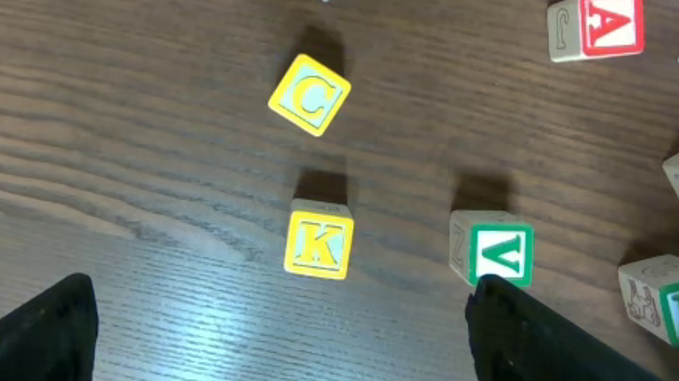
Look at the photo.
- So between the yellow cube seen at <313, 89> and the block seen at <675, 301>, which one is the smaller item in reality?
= yellow cube
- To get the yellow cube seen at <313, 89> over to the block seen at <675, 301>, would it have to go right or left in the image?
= right
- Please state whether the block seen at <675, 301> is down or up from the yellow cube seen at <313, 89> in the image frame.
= down
